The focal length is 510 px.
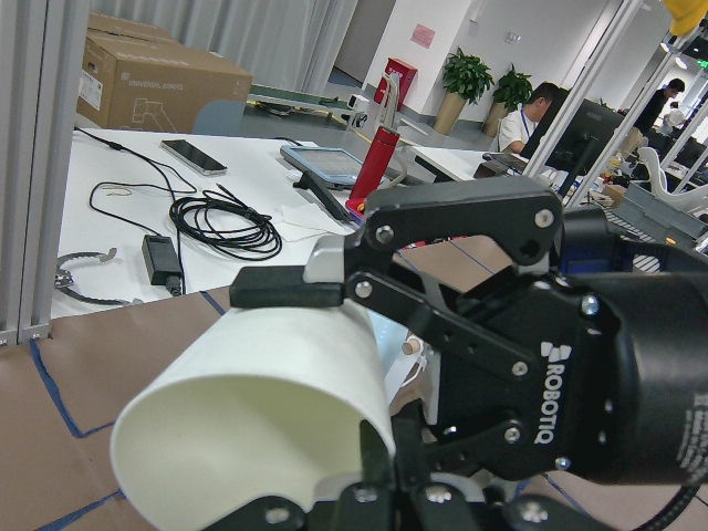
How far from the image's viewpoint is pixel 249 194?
1.23m

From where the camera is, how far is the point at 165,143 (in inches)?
49.64

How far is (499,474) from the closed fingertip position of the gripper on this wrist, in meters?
0.05

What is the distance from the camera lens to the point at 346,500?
0.11m

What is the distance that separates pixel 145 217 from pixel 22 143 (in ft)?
1.85

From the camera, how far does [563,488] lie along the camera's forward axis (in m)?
0.69

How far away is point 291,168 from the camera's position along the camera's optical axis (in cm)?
146.4

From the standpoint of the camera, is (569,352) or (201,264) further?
(201,264)

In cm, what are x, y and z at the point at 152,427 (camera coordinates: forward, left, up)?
(16.6, 6.7, -5.3)

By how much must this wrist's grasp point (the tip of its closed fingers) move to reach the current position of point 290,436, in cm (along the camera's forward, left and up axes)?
(2.7, 3.7, -0.5)

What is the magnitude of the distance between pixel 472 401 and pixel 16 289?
0.50 meters

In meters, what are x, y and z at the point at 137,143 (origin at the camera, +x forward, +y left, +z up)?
(1.217, 0.526, 0.290)

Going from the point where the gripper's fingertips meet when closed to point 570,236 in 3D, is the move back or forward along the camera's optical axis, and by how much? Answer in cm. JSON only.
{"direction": "forward", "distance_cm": 7.4}

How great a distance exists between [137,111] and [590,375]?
9.573 feet

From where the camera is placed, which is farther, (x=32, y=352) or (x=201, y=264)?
(x=201, y=264)

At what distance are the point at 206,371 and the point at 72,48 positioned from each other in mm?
401

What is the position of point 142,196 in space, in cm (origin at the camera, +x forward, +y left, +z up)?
(103.5, 43.8, 13.9)

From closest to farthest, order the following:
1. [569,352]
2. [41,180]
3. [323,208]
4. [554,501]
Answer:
[554,501] → [569,352] → [41,180] → [323,208]

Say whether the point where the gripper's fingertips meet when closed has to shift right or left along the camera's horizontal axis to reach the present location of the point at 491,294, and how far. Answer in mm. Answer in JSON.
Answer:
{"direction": "right", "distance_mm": 35}

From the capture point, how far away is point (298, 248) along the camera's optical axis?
1107 millimetres

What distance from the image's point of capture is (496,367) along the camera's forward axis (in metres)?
0.17

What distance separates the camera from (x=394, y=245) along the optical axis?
0.526ft

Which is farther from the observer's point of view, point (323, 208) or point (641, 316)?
point (323, 208)

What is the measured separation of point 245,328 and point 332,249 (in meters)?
0.04

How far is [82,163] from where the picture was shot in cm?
104.8

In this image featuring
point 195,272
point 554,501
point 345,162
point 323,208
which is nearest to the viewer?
point 554,501

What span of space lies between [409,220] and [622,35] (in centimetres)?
127.0
